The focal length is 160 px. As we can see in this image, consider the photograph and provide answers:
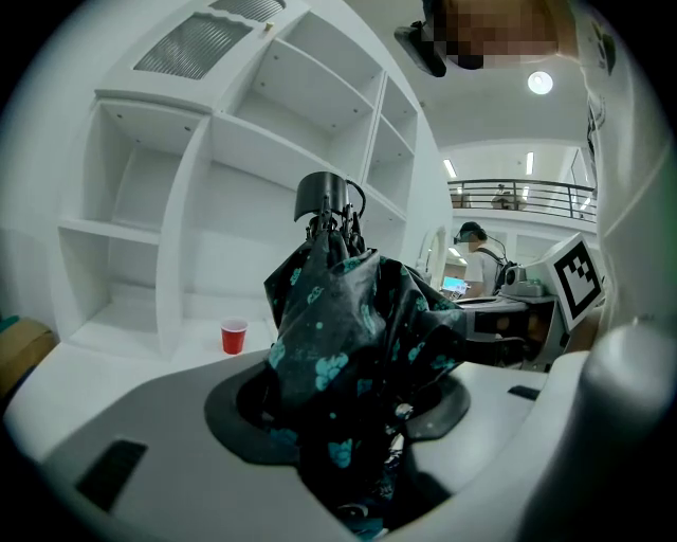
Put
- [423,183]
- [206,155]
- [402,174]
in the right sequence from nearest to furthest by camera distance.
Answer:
[206,155] → [402,174] → [423,183]

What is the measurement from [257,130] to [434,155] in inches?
68.81

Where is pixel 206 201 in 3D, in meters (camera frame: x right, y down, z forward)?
(-0.419, -0.221, 0.407)

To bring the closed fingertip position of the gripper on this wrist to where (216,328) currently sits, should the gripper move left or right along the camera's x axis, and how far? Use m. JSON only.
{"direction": "left", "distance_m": 0.394}

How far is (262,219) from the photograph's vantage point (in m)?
0.537

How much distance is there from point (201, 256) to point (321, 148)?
25.08 inches

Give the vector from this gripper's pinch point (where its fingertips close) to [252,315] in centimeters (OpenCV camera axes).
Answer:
(-32.5, 12.0, 43.7)

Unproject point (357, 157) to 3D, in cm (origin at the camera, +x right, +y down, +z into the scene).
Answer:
(6.7, -37.0, 45.5)

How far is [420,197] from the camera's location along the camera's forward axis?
1.128m

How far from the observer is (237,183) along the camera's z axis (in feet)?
1.484

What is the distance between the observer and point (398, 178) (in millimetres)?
667

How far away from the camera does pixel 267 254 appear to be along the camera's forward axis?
572 mm

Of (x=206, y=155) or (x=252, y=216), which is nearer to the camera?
(x=206, y=155)

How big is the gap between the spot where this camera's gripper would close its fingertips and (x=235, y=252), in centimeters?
54.3

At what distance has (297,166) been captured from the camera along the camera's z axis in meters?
0.394

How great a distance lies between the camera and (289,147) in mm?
307

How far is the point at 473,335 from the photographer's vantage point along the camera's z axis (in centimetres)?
10.7

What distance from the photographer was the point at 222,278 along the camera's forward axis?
485 millimetres

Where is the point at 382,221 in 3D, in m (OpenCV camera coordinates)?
(0.218, -0.229, 0.720)

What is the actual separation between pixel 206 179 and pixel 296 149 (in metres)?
0.331

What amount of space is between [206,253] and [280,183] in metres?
0.358

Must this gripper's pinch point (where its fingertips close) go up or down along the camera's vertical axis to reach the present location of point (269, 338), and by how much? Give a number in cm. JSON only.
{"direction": "down", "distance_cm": 16.8}

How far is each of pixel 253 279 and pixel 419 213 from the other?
4.095 ft

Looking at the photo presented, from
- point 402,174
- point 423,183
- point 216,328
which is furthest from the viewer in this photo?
point 423,183

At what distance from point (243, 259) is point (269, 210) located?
0.204m

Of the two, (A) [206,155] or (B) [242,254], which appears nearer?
(A) [206,155]

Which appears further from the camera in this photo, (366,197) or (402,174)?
(402,174)
